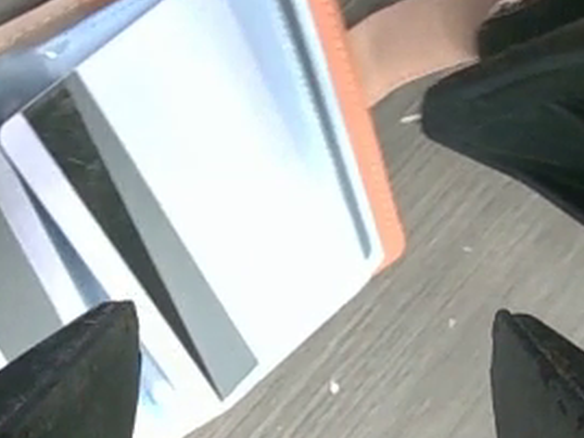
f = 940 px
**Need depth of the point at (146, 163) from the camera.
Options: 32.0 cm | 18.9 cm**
18.9 cm

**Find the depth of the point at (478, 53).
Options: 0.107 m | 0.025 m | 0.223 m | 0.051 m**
0.223 m

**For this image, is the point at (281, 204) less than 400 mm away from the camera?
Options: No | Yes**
Yes

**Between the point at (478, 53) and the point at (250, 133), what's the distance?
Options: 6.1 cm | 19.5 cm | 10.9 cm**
6.1 cm

